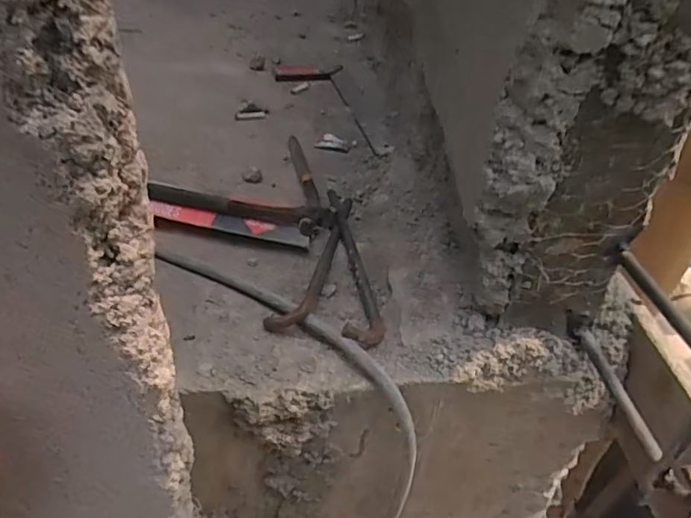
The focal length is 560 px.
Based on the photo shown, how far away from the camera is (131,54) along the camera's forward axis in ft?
2.91

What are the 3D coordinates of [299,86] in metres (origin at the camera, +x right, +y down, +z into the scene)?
(-0.074, -0.276, 0.895)

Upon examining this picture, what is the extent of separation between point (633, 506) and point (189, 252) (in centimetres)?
150.1

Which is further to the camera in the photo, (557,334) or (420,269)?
(420,269)

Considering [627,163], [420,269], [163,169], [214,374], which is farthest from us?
[163,169]

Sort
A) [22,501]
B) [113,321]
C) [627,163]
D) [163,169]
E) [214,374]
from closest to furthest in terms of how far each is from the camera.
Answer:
[113,321], [22,501], [627,163], [214,374], [163,169]

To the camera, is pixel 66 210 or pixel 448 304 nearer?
pixel 66 210

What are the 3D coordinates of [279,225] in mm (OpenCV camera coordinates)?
(-67, -34, 567)

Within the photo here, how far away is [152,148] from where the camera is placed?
69.4cm

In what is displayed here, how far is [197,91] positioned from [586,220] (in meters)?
0.62

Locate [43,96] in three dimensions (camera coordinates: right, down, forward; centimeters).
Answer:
(-9.0, -4.9, 16.6)

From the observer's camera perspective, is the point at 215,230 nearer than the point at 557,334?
No

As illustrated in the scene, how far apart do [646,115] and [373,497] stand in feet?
1.36

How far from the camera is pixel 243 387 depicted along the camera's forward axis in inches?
17.07

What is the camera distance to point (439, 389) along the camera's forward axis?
453mm

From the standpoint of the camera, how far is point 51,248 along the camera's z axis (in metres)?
0.19

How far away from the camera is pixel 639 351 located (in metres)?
0.48

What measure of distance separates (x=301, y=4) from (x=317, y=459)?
1.05 meters

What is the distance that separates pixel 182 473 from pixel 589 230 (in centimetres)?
30.7

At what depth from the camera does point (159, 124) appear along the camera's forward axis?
733 mm

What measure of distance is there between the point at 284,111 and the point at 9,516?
2.119ft

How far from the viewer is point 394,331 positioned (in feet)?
1.56

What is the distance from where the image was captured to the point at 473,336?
456 mm
